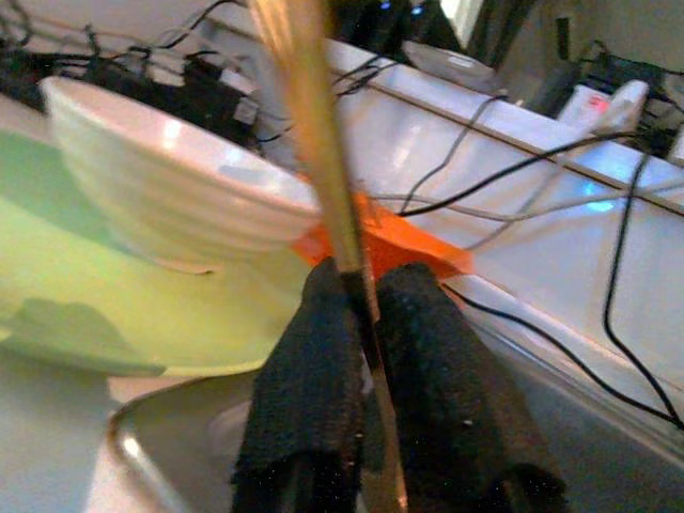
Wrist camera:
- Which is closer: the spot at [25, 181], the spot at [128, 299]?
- the spot at [128, 299]
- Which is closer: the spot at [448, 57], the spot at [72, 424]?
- the spot at [72, 424]
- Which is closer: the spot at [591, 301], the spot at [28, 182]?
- the spot at [28, 182]
